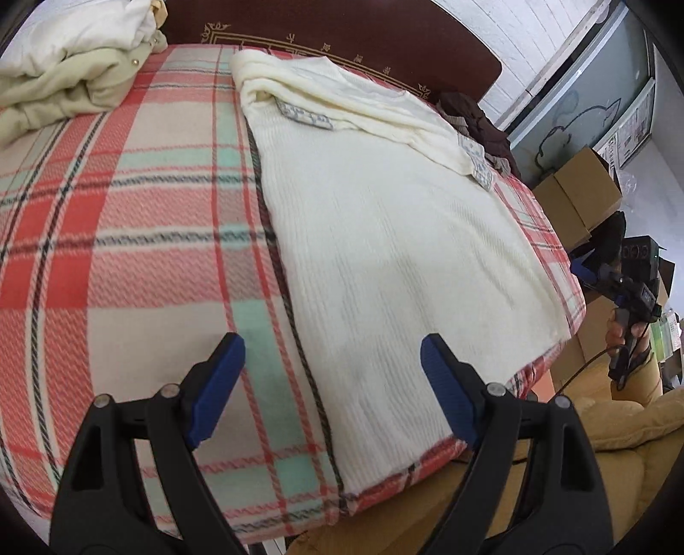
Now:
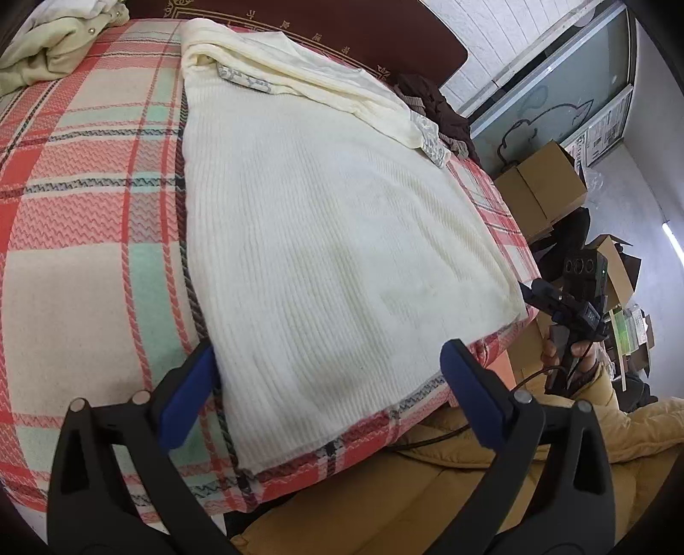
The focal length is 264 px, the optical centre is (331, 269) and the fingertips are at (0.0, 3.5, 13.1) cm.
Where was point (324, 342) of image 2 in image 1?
[411, 381]
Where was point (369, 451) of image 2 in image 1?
[438, 466]
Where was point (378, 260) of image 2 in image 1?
[445, 298]
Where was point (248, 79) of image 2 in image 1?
[310, 116]
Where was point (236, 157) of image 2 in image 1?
[319, 206]
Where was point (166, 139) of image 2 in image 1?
[244, 188]
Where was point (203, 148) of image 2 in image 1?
[287, 198]
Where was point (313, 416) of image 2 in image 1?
[404, 444]
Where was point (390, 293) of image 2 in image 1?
[457, 330]
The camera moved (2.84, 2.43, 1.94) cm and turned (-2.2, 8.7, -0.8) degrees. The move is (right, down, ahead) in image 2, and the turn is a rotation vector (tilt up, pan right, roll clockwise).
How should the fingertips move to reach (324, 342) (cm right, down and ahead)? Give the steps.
Match in image 1: (411, 381)
Lens distortion: too large to triangulate
Estimated depth ≈ 13.0 cm
Right of the camera = (x − centre x) × depth / focal length = (324 − 331) × 13.0 / 264 = -0.3 cm
Down from the camera = (y − centre y) × depth / focal length = (342 − 269) × 13.0 / 264 = 3.6 cm
From the fingertips = (right, down, depth) − fingertips = (-0.3, 3.6, 13.0) − (0.0, 3.5, 13.1) = (-0.3, 0.1, -0.1) cm
Between the fingers? yes
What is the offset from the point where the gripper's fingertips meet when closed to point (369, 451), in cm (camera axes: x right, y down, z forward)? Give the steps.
Match in image 1: (438, 466)
Lens distortion: too large to triangulate
Estimated depth ≈ 12.5 cm
Right of the camera ≈ 2.2 cm
Down from the camera ≈ 10.6 cm
From the fingertips = (right, down, depth) − fingertips = (2.2, 10.6, 12.5) − (0.0, 3.5, 13.1) = (2.2, 7.1, -0.6) cm
Between the fingers? no
